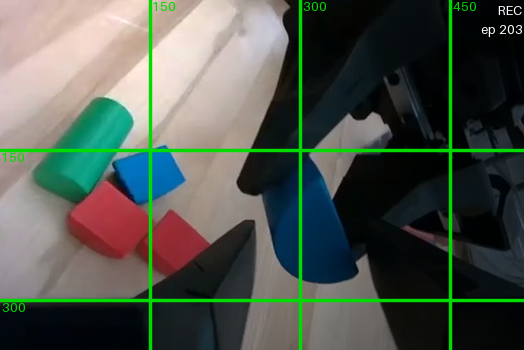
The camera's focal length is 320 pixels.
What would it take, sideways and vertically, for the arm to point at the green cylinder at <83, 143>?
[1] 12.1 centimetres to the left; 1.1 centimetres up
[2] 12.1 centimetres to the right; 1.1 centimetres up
1

